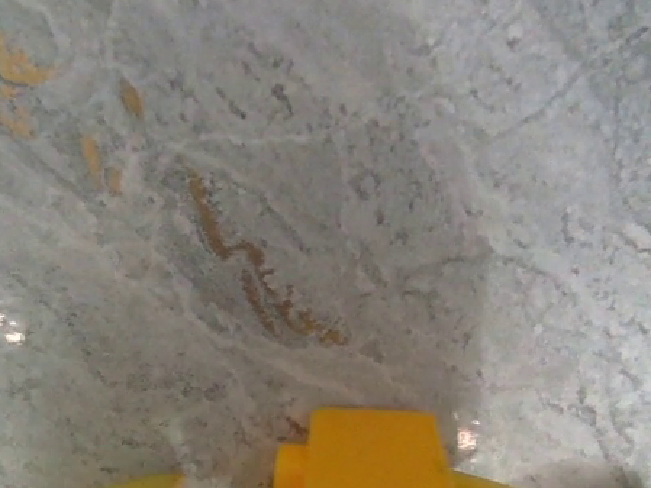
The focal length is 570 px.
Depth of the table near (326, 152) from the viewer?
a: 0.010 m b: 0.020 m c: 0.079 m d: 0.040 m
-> c: 0.079 m
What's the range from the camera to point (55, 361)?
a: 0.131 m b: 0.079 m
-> b: 0.079 m
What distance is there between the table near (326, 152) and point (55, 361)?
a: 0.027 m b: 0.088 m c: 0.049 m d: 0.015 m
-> c: 0.049 m
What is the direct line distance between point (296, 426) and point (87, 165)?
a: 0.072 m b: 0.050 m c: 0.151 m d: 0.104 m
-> b: 0.050 m
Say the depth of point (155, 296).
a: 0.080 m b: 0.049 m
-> a: 0.080 m
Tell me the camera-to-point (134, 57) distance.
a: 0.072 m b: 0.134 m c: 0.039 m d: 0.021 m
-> a: 0.072 m
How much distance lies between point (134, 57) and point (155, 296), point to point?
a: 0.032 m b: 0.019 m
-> a: 0.032 m
